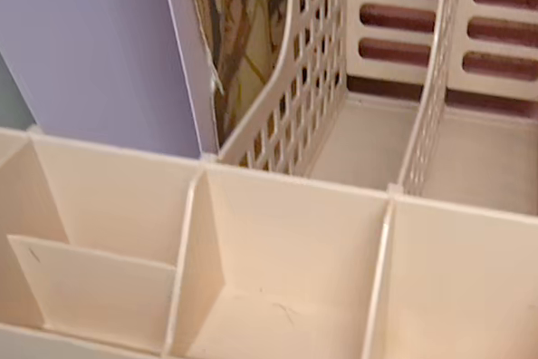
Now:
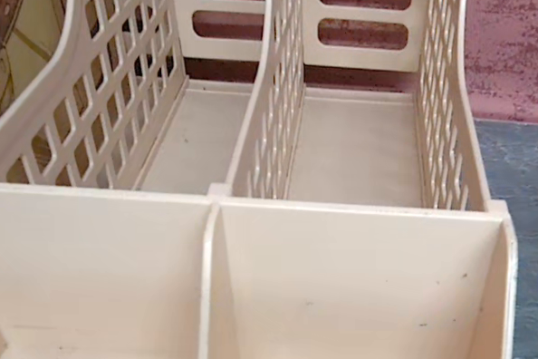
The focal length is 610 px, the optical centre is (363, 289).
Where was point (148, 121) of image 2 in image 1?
[317, 126]
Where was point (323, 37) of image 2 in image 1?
[466, 66]
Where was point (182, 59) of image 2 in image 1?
[346, 76]
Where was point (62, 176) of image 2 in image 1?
[266, 165]
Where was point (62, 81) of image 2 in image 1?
[275, 94]
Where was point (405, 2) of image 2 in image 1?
out of view
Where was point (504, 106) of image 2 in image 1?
out of view
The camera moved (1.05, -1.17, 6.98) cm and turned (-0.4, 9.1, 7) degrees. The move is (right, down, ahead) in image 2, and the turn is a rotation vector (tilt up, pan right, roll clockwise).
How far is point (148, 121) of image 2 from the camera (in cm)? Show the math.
Same point in image 1: (317, 126)
Lens distortion: small, but non-square pixels can throw off triangulation
Estimated depth ≈ 34.1 cm
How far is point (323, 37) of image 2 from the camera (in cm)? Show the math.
Same point in image 1: (466, 66)
Lens distortion: small, but non-square pixels can throw off triangulation
Estimated depth ≈ 40.7 cm
